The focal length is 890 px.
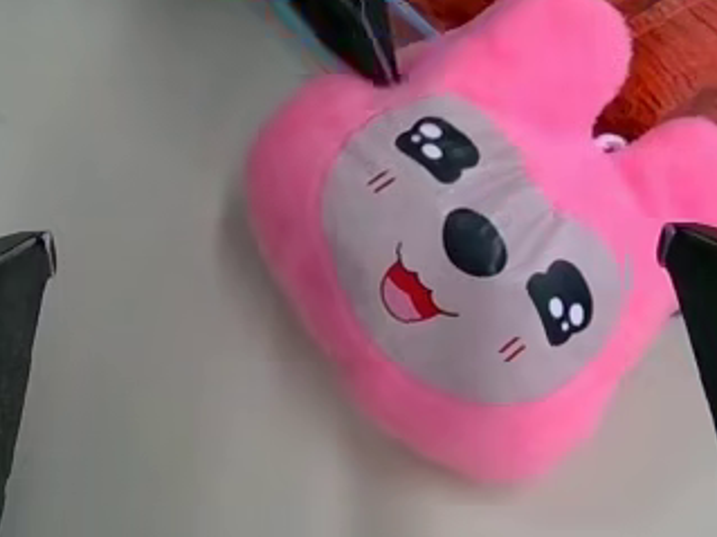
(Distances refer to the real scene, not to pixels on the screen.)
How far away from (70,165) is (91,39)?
0.05 metres

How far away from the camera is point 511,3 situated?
0.594 feet

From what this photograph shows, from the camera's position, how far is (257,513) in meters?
0.20

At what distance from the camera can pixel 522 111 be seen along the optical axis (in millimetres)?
179

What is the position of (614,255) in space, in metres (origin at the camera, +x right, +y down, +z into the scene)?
(0.049, -0.003, 0.173)

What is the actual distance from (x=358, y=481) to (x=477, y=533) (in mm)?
28

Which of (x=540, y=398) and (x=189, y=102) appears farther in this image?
(x=189, y=102)

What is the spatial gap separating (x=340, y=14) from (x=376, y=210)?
0.145 feet

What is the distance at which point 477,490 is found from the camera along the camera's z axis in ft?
0.66

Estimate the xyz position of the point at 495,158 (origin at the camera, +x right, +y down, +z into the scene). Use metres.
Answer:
(0.027, -0.022, 0.173)

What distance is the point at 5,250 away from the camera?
88 mm

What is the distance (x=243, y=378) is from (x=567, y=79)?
0.10 meters

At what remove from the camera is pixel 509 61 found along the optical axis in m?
0.18

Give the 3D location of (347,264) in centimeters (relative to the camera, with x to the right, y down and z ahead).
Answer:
(-0.2, -0.1, 17.9)

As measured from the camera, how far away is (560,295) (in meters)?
0.17

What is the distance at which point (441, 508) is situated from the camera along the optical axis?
19.9 cm

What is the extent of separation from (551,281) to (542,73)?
4.4 cm

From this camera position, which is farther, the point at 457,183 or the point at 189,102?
the point at 189,102

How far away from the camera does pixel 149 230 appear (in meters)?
0.23

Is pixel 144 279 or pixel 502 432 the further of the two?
pixel 144 279
